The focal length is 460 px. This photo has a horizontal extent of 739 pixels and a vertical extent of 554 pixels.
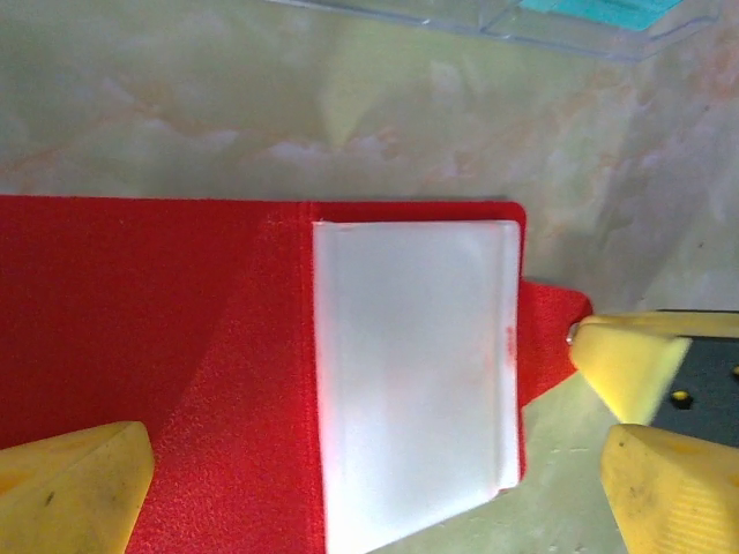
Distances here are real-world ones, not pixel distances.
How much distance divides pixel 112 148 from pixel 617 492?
0.428 ft

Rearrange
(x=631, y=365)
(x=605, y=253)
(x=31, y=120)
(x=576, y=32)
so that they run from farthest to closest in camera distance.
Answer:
(x=605, y=253) → (x=576, y=32) → (x=631, y=365) → (x=31, y=120)

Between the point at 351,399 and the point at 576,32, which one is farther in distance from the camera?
the point at 576,32

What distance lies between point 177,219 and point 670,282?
23.5cm

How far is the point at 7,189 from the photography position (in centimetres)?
9.2

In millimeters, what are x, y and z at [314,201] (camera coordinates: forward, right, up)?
(125, -15, 21)

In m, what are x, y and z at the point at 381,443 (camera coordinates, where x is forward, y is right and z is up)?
(0.133, 0.004, -0.049)

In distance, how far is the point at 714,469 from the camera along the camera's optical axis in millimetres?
69

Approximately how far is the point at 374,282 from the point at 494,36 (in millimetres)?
100

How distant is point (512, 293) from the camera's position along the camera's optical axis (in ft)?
0.516

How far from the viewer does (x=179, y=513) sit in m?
0.107

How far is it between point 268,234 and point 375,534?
0.315 ft

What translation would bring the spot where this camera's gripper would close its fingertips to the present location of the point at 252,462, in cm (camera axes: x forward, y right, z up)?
(2.1, -3.1, -1.8)

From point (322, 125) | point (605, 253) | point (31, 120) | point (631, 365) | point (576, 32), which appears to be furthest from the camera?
point (605, 253)

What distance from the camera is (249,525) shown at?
0.117 m

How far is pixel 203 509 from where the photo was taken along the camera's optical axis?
0.363 ft

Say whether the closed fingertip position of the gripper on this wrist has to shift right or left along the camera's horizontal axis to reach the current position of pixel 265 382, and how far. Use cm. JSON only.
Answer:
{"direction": "left", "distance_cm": 2.8}

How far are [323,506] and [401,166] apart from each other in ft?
0.336

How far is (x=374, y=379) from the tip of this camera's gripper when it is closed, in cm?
3.5

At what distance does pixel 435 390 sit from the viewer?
0.141 meters

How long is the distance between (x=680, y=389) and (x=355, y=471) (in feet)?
0.331

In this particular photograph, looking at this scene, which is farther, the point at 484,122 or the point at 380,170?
the point at 484,122

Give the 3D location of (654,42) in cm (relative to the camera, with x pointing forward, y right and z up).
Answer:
(20.7, 13.1, 10.8)

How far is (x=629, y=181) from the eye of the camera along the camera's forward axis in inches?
8.10

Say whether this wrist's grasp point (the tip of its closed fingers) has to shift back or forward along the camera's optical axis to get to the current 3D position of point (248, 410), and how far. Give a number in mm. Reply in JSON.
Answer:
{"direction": "forward", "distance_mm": 19}

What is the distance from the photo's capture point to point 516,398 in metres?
0.166

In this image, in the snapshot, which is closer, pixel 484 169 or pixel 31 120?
pixel 31 120
